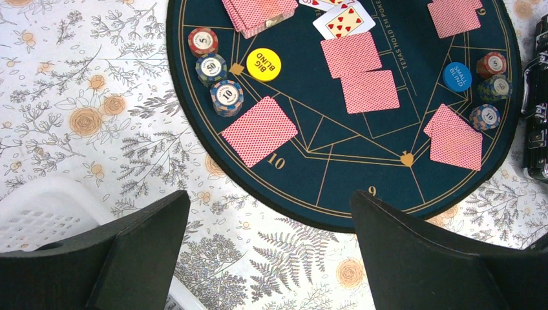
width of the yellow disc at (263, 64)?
About 5 cm.
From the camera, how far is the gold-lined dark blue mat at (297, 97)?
The depth is 41 cm.
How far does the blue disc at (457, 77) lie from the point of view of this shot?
Maybe 45 cm.
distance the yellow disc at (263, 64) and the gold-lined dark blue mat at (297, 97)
Roughly 7 cm.
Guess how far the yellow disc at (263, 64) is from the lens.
It's 40 cm away.
